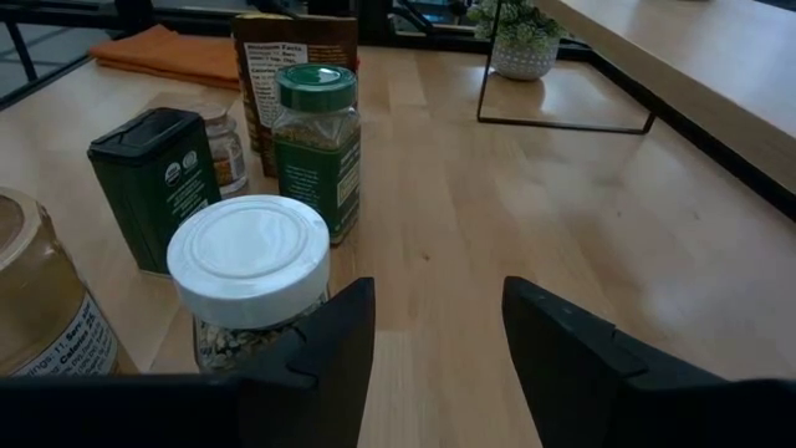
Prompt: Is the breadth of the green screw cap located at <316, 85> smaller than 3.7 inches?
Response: Yep.

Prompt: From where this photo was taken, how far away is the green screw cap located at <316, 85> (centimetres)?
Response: 22.0 centimetres.

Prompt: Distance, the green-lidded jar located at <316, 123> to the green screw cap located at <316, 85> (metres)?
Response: 0.021 metres.

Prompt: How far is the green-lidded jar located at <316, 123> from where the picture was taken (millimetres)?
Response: 227 millimetres.

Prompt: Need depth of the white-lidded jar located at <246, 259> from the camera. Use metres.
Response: 0.110 metres.

